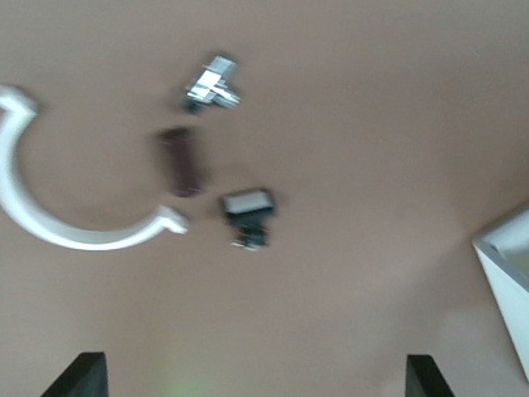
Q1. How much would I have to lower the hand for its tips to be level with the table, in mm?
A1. 344 mm

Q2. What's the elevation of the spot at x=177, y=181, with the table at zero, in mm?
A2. 19 mm

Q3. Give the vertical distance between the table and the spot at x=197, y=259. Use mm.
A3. 0 mm

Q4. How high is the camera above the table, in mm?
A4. 461 mm

